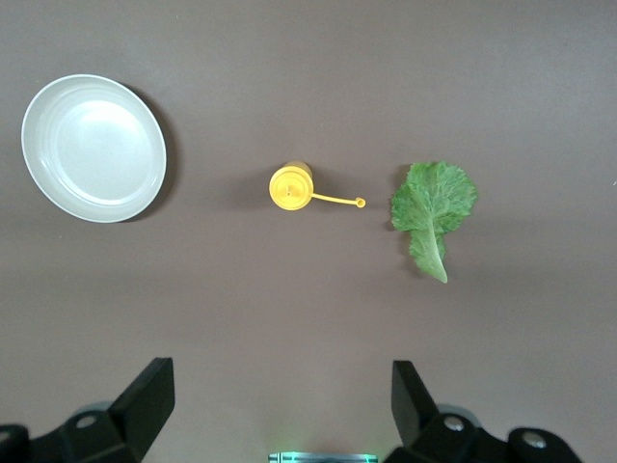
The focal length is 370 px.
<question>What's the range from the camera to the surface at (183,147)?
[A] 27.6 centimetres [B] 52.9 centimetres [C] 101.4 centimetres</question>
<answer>B</answer>
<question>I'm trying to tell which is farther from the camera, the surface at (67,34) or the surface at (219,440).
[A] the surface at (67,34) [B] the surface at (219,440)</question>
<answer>B</answer>
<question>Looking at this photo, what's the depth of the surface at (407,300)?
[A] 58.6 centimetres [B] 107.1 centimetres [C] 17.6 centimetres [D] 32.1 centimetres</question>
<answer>A</answer>
